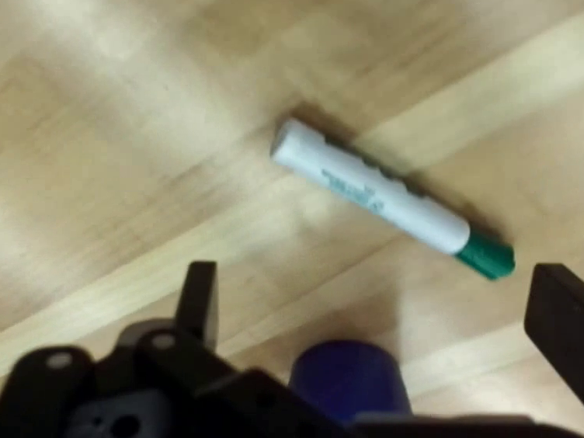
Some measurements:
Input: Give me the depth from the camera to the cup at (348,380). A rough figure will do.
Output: The cup at (348,380) appears at a camera distance of 11 inches.
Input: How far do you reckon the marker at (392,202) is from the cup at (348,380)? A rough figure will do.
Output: The distance separating the marker at (392,202) and the cup at (348,380) is roughly 4 inches.
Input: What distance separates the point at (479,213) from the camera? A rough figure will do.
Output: In this image, the depth of the point at (479,213) is roughly 10 inches.
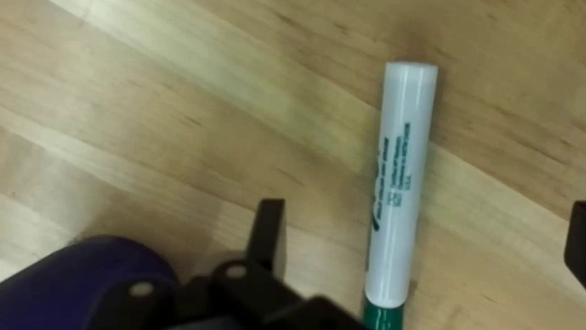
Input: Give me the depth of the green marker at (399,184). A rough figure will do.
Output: The green marker at (399,184) appears at a camera distance of 7 inches.
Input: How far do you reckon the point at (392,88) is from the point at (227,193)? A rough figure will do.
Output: The distance separating the point at (392,88) and the point at (227,193) is roughly 3 inches.
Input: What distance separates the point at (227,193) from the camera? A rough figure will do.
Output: In this image, the depth of the point at (227,193) is roughly 8 inches.
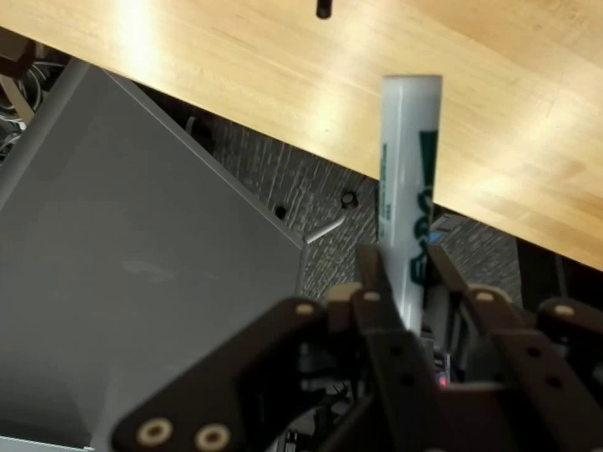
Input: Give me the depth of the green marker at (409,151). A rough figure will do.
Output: The green marker at (409,151) appears at a camera distance of 6 inches.
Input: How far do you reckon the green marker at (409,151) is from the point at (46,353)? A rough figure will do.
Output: The distance separating the green marker at (409,151) and the point at (46,353) is roughly 42 inches.
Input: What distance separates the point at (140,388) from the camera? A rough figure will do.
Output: In this image, the depth of the point at (140,388) is roughly 47 inches.
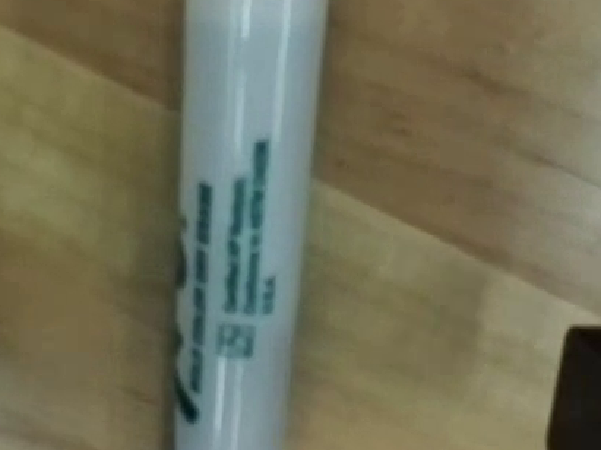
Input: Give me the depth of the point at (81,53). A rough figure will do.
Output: The point at (81,53) appears at a camera distance of 6 inches.
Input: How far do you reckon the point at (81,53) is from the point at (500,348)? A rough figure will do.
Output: The distance separating the point at (81,53) and the point at (500,348) is roughly 3 inches.
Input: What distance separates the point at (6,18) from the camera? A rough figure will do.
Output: In this image, the depth of the point at (6,18) is roughly 6 inches.
